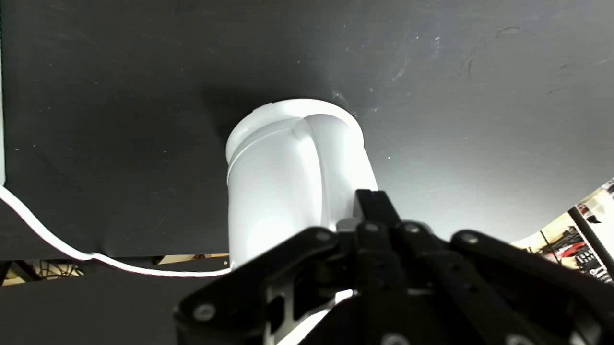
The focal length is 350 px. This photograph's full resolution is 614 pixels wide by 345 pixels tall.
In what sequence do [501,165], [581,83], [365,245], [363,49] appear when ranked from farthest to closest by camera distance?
[501,165] > [581,83] > [363,49] > [365,245]

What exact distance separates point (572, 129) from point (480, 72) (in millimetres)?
170

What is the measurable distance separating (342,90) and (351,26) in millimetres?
58

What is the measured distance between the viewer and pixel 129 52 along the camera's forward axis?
0.826 feet

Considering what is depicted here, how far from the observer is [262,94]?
0.974 ft

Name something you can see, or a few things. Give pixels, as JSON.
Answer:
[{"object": "white cord", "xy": [163, 274]}]

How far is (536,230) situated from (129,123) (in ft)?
2.053

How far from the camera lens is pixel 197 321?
82 millimetres

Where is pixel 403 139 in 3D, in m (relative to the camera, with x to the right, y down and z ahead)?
(0.099, -0.036, 0.368)

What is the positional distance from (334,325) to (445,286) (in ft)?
0.100

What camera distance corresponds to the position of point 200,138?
326 mm

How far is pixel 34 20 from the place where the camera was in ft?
0.742

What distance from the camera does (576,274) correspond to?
0.336 ft

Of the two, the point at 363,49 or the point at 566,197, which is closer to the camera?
the point at 363,49

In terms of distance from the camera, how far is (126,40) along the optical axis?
0.801 ft

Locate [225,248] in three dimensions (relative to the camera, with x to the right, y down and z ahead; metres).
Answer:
(-0.116, 0.104, 0.491)

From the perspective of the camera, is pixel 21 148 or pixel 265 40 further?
pixel 21 148

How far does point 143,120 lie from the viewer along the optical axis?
300 millimetres
